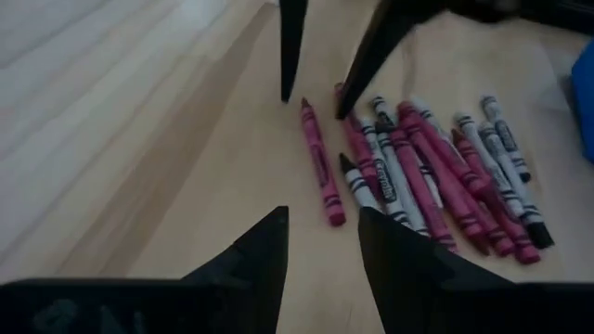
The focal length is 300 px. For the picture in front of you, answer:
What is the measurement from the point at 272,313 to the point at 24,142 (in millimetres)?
169

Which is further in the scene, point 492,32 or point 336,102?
point 492,32

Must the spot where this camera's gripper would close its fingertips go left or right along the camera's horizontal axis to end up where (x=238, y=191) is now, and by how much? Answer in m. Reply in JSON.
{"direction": "left", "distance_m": 0.042}

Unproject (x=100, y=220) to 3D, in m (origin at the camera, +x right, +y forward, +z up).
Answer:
(-0.092, 0.138, -0.024)

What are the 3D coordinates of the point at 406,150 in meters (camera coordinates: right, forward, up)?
(0.062, 0.175, 0.011)

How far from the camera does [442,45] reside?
277 millimetres

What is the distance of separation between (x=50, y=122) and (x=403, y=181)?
0.20 m

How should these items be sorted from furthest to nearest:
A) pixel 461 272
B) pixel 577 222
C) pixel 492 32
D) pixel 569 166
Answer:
pixel 492 32 → pixel 569 166 → pixel 577 222 → pixel 461 272

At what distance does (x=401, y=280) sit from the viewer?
0.242 ft

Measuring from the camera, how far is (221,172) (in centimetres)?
16.2

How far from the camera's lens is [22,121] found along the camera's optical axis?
165 mm

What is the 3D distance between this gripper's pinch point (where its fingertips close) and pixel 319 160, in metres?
0.06

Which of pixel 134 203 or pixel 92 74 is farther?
pixel 92 74

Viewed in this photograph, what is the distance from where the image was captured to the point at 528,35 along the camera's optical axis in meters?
0.31

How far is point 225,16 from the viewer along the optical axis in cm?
25.9

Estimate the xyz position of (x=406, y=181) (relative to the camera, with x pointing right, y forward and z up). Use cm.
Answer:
(6.0, 16.6, -0.7)

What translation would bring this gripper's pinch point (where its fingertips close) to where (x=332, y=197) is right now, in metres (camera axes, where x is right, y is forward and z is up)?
(0.007, 0.046, 0.005)

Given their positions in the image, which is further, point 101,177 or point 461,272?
point 101,177

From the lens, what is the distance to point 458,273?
61mm

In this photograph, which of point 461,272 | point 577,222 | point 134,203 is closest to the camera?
point 461,272

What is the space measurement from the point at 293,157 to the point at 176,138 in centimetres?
6.8

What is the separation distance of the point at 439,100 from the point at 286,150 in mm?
130

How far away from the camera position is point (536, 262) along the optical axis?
0.497ft

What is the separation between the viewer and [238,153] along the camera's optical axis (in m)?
0.17

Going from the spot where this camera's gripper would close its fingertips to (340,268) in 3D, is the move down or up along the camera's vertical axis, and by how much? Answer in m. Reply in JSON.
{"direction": "down", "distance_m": 0.027}

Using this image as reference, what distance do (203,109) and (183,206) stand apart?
7.0cm

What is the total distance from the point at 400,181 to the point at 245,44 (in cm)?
16.1
